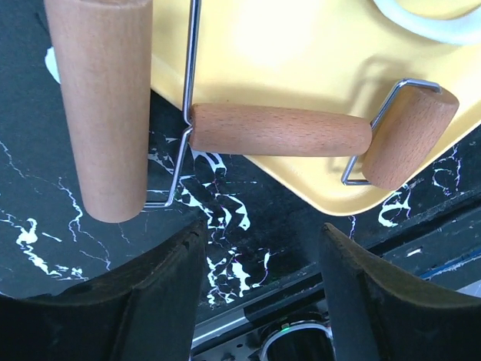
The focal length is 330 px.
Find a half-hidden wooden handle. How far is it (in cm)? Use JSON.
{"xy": [420, 113], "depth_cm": 16.4}
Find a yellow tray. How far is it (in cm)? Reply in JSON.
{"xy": [307, 54], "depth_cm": 16.2}
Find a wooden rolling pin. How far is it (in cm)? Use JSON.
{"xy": [99, 28], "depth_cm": 9.5}
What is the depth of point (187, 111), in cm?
14.1
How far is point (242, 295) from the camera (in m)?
0.28
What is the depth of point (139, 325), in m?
0.07
